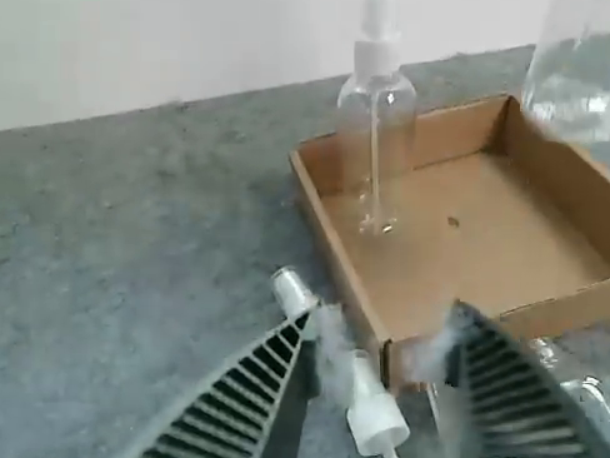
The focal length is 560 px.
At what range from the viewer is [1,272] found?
347 millimetres

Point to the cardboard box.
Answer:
(590, 209)

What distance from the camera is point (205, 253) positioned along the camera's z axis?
0.345m

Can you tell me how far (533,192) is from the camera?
0.350m

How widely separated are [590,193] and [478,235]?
0.215ft

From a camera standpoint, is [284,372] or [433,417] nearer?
[284,372]

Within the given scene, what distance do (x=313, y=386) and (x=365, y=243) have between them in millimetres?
220

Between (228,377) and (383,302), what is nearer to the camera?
(228,377)

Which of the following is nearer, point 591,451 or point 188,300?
point 591,451

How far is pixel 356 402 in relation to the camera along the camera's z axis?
0.242m

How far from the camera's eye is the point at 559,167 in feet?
1.058

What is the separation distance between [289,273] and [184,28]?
9.07 inches

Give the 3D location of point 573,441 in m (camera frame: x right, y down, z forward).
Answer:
(0.041, 0.033, 0.084)

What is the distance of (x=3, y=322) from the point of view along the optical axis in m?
0.319

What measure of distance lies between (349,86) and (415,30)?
203 millimetres

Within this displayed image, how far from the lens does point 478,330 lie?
114 mm

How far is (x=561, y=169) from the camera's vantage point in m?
0.322

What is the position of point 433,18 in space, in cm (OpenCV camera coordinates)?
(10.4, -17.1, 45.7)
